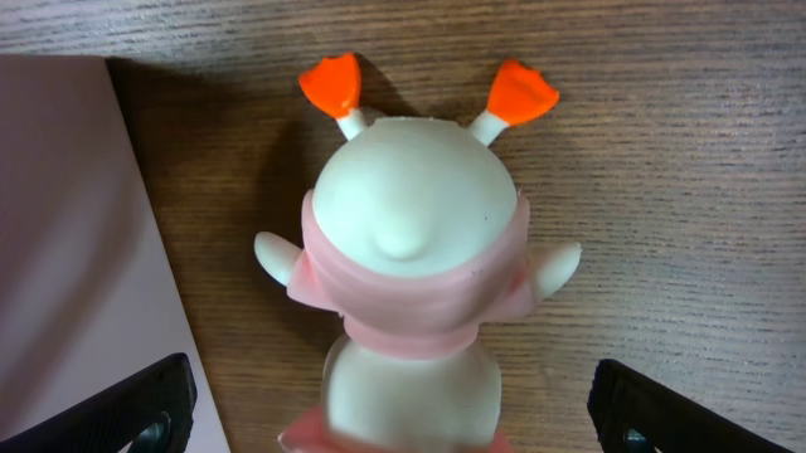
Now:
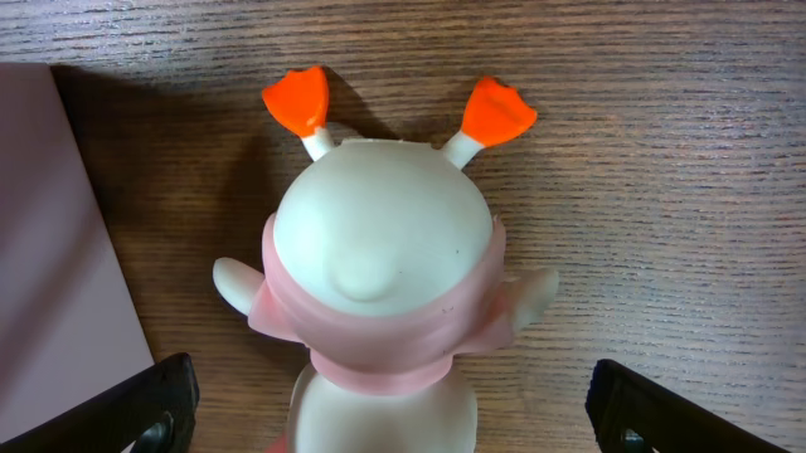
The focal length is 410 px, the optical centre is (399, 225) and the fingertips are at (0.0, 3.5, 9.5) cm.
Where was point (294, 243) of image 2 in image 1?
[333, 211]
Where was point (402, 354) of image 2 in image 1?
[434, 315]
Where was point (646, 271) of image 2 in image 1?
[667, 248]
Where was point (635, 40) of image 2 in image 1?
[655, 22]
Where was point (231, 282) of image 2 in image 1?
[271, 253]
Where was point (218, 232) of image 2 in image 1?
[255, 212]
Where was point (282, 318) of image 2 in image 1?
[320, 286]
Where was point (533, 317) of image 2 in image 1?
[556, 286]
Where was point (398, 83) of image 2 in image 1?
[426, 68]
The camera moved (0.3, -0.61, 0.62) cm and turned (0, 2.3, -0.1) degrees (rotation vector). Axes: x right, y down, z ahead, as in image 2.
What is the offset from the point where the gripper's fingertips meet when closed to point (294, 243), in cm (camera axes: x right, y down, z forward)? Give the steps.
Match in image 1: (333, 211)
Lens distortion: small
Without the rotation = (333, 211) rotated by (0, -2.3, 0.1) degrees = (316, 211)
Parallax in y = 211 - 243 = -32 px
Pixels from centre = 211 - 225 = -14 px
Depth = (focal length * move down - pixels from centre * move ahead) / parallax = (410 * (-0.61) - (-14) * 0.62) / (-32) = (-250.1 - (-8.68)) / (-32) = -241.42 / (-32) = 7.5 cm
Right of the camera = (x - centre x) * depth / focal length = (294 - 399) * 7.5 / 410 = -1.9 cm
Down from the camera = (y - centre y) * depth / focal length = (243 - 225) * 7.5 / 410 = 0.3 cm
Offset = (right, down, depth) - fingertips = (-1.9, 0.3, 7.5) - (0.0, 3.5, 9.5) = (-1.9, -3.2, -2.0) cm
Would closing now pinch that exact spot? no
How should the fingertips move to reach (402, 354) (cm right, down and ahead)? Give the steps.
Match in image 1: (434, 315)
Lens distortion: small
Without the rotation = (434, 315) rotated by (0, -2.3, 0.1) degrees = (417, 315)
Parallax in y = 315 - 354 = -39 px
Pixels from centre = 315 - 225 = 90 px
Depth = (focal length * move down - pixels from centre * move ahead) / parallax = (410 * (-0.61) - 90 * 0.62) / (-39) = (-250.1 - 55.8) / (-39) = -305.9 / (-39) = 7.8 cm
Right of the camera = (x - centre x) * depth / focal length = (402 - 399) * 7.8 / 410 = 0.1 cm
Down from the camera = (y - centre y) * depth / focal length = (354 - 225) * 7.8 / 410 = 2.5 cm
Offset = (right, down, depth) - fingertips = (0.1, 2.5, 7.8) - (0.0, 3.5, 9.5) = (0.1, -1.0, -1.7) cm
Would closing now pinch that exact spot? maybe
